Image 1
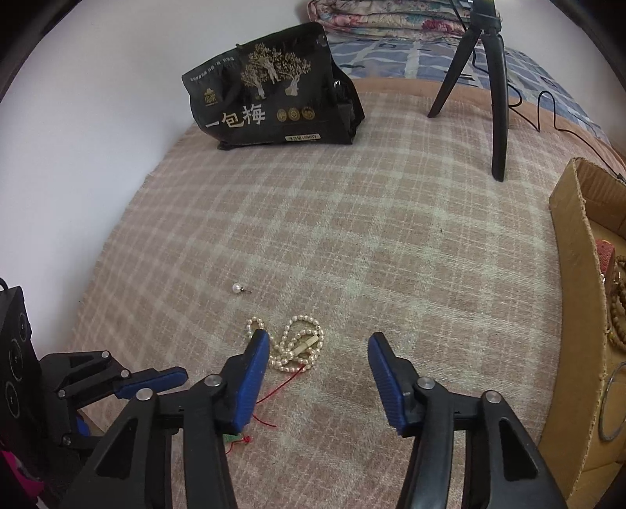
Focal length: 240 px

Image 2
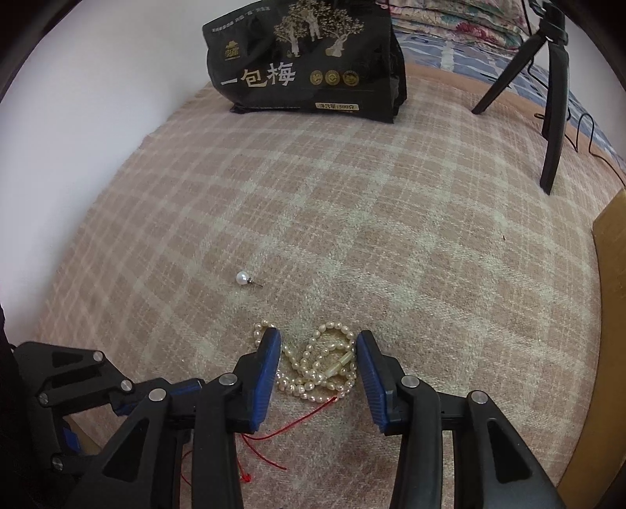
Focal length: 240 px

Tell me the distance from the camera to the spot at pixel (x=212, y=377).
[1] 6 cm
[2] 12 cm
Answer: 2
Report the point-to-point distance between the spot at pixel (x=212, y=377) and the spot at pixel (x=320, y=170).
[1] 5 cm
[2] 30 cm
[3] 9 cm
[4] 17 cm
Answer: 4
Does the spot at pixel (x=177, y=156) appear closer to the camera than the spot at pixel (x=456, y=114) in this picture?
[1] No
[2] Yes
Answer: 1
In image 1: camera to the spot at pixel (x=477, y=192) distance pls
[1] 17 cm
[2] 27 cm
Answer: 1
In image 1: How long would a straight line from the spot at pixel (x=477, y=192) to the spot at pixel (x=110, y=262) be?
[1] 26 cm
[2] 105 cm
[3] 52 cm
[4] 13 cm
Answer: 3
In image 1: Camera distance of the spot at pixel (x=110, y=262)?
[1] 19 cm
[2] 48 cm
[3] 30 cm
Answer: 3
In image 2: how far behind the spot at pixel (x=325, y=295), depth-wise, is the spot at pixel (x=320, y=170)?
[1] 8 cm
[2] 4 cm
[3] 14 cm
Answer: 2
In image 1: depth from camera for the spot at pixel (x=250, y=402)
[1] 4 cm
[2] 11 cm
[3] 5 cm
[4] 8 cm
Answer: 4
